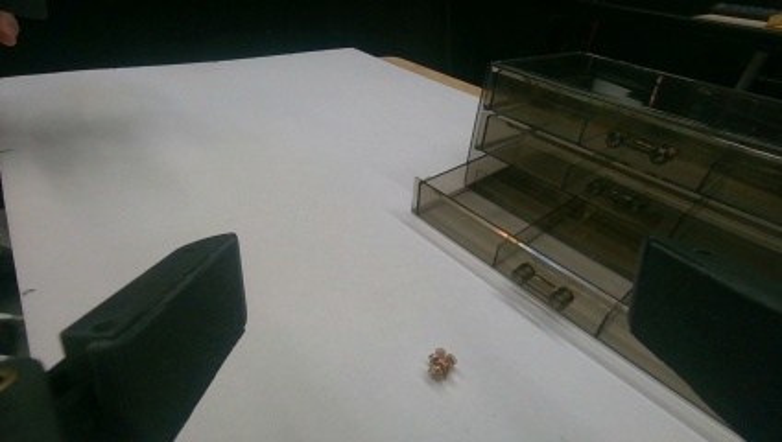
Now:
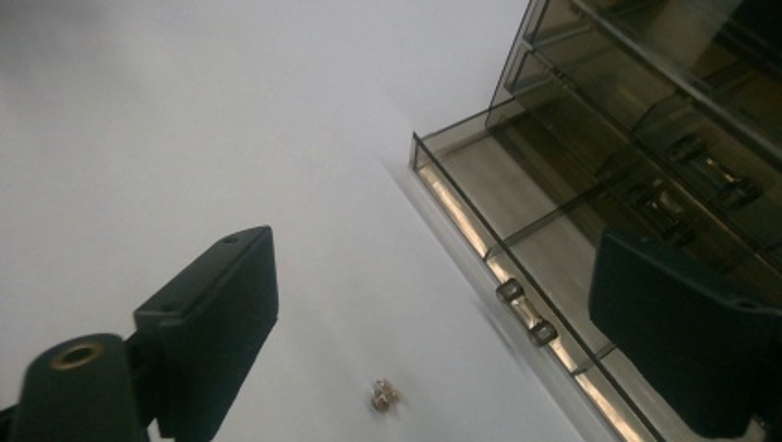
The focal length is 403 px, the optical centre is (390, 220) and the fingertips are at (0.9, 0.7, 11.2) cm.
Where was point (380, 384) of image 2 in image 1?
[433, 355]
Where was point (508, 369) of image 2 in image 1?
[541, 339]
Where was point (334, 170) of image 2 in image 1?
[350, 218]
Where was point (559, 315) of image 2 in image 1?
[573, 273]
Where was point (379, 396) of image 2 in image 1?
[436, 363]
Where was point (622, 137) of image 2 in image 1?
[574, 147]
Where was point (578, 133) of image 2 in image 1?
[540, 162]
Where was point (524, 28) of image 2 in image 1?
[483, 103]
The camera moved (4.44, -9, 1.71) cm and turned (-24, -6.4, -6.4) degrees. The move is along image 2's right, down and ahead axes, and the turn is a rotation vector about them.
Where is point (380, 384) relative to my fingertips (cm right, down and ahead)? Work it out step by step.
In image 1: (433, 355)
Lens distortion: small
With the camera's turn undone = (433, 355) rotated by (24, 6.4, 6.4) degrees = (471, 189)
Parallax in y = 189 − 384 = -195 px
Pixels from centre = 189 − 220 = -31 px
Depth = (focal length × move down − pixels from centre × move ahead) / parallax = (403 × (-9) − (-31) × 1.71) / (-195) = (-3627 − (-53.01)) / (-195) = -3573.99 / (-195) = 18.3 cm
Right of the camera = (x − centre x) × depth / focal length = (380 − 390) × 18.3 / 403 = -0.5 cm
Down from the camera = (y − centre y) × depth / focal length = (384 − 220) × 18.3 / 403 = 7.4 cm
From the fingertips = (right, down, depth) − fingertips = (-0.5, 7.4, 18.3) − (0.9, 0.7, 11.2) = (-1.4, 6.7, 7.1) cm
If I closed now, would that point be between the fingertips? no
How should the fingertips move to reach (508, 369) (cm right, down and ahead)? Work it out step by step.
In image 1: (541, 339)
Lens distortion: small
With the camera's turn undone = (541, 339) rotated by (24, 6.4, 6.4) degrees = (582, 187)
Parallax in y = 187 − 369 = -182 px
Pixels from centre = 187 − 220 = -33 px
Depth = (focal length × move down − pixels from centre × move ahead) / parallax = (403 × (-9) − (-33) × 1.71) / (-182) = (-3627 − (-56.43)) / (-182) = -3570.57 / (-182) = 19.6 cm
Right of the camera = (x − centre x) × depth / focal length = (508 − 390) × 19.6 / 403 = 5.7 cm
Down from the camera = (y − centre y) × depth / focal length = (369 − 220) × 19.6 / 403 = 7.2 cm
From the fingertips = (right, down, depth) − fingertips = (5.7, 7.2, 19.6) − (0.9, 0.7, 11.2) = (4.8, 6.5, 8.4) cm
If I closed now, would that point be between the fingertips? no
